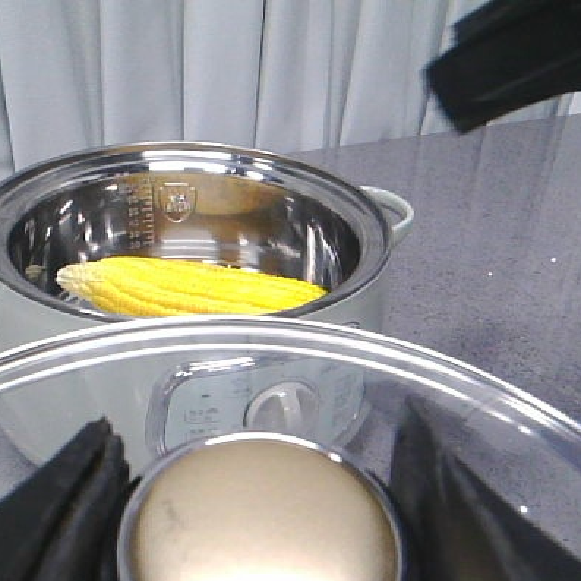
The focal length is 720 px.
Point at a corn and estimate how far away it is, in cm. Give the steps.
Position in the image: (192, 286)
Edges: (65, 286), (321, 286)
Span in the image = 321 - 65 = 256 px
True span ≈ 16.3 cm
Depth = focal length · true span / span in the image = 720 · 16.3 / 256 = 45.8 cm
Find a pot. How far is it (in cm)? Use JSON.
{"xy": [24, 325], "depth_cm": 34.3}
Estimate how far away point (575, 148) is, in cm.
99.2
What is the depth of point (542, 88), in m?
0.271
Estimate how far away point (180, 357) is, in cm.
19.6
